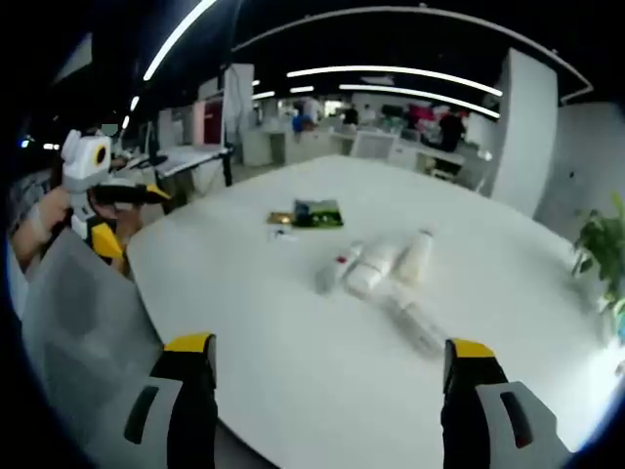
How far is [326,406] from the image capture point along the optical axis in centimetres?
16.5

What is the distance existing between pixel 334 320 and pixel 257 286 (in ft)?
0.43

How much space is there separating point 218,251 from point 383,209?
43.4 cm

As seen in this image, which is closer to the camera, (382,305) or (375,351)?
(375,351)

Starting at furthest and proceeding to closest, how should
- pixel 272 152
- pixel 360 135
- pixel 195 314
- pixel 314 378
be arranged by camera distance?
pixel 272 152 → pixel 360 135 → pixel 195 314 → pixel 314 378

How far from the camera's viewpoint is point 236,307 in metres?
0.27

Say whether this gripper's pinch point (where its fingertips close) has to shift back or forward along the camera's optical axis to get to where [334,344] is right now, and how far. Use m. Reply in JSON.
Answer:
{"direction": "forward", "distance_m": 0.105}

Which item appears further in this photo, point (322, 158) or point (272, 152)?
point (272, 152)

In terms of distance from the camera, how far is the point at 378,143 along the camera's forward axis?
177.5cm

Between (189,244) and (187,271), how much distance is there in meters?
0.09

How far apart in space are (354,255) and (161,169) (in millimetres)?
723

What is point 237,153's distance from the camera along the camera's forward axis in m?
3.74

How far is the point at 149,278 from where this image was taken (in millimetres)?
289

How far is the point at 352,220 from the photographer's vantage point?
49.7 centimetres

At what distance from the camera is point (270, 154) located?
3447mm

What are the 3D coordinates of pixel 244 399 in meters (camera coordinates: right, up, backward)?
(-0.087, -0.170, -0.163)

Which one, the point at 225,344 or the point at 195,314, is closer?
the point at 225,344

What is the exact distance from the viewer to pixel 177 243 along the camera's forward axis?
388 millimetres

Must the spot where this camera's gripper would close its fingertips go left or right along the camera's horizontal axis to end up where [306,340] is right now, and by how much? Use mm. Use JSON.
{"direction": "left", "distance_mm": 35}

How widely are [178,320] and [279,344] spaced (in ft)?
0.53

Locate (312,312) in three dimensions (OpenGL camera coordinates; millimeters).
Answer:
(-17, -97, -274)

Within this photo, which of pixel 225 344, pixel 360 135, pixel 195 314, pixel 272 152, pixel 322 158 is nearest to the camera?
pixel 225 344

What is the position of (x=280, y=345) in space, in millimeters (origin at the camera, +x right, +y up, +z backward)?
(-55, -127, -228)

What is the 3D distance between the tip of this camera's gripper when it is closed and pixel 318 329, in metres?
0.14

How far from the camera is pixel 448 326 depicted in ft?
0.81

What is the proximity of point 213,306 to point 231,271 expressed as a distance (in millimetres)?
80

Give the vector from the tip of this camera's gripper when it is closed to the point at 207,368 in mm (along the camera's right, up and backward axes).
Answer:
(-63, -1, 60)
